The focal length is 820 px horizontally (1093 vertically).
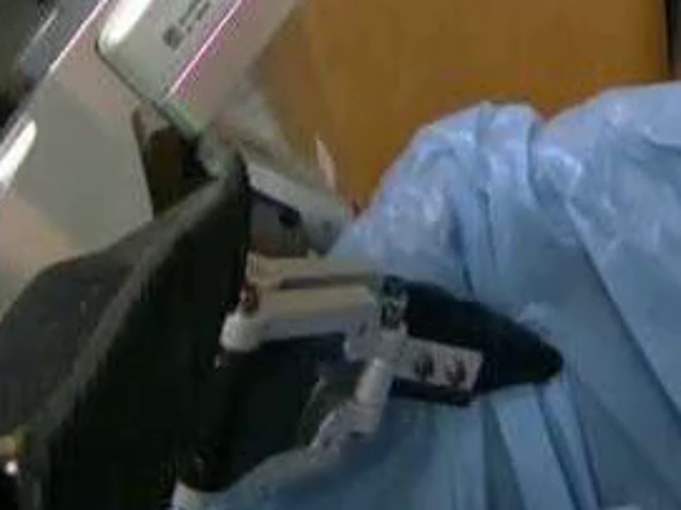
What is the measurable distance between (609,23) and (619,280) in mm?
573

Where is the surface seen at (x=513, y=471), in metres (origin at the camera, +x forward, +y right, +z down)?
(0.244, 0.052, 0.049)

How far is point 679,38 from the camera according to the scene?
804mm

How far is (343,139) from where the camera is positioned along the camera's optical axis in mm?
667

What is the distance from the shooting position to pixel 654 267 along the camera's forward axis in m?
0.200

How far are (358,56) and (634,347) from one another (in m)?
0.450

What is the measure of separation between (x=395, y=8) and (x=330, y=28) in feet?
0.176

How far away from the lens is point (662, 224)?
19.6 centimetres

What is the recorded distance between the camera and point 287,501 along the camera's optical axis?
22.1 centimetres

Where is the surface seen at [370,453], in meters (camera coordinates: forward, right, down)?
(0.233, 0.009, 0.041)

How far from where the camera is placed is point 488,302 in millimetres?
222

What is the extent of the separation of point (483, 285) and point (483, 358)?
0.051 feet

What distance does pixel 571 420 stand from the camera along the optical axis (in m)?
0.238

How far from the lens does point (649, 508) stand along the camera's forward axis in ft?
0.802

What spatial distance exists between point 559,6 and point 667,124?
21.12 inches

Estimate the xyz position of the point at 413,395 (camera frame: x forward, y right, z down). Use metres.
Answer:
(0.228, 0.020, 0.029)

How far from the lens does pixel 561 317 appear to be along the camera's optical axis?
224 mm
